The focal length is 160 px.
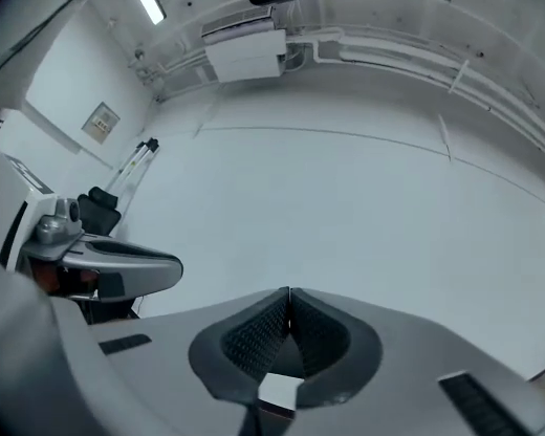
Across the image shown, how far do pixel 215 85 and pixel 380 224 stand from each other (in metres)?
2.731

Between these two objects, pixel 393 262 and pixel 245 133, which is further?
pixel 245 133

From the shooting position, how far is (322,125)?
114.4 cm

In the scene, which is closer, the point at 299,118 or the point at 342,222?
the point at 342,222

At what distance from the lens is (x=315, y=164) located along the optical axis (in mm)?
1062

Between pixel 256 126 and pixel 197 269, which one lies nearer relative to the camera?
pixel 197 269

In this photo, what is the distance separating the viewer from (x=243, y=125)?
1.394m

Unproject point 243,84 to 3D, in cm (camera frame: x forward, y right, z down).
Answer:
(166.4, -41.4, -172.5)

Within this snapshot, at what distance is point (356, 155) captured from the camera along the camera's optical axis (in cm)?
99.0

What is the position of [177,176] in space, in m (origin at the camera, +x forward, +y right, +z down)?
(1.446, -0.954, -0.399)

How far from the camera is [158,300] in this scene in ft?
3.554

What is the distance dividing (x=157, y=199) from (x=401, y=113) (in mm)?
2472

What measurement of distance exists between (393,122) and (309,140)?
2.515 feet

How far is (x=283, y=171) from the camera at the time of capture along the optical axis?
111.7 centimetres

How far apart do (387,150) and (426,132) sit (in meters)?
0.488

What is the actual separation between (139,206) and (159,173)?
434 millimetres

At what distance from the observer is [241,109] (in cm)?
148.6

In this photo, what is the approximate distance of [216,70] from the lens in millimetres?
1305

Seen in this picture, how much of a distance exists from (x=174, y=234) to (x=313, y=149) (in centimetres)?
131.6

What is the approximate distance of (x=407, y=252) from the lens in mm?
734

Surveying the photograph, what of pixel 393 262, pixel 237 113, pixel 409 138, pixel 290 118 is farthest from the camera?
pixel 237 113

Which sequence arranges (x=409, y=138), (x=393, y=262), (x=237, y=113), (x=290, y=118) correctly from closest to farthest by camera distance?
1. (x=393, y=262)
2. (x=409, y=138)
3. (x=290, y=118)
4. (x=237, y=113)

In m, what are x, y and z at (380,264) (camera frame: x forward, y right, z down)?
(0.766, 0.607, 0.275)
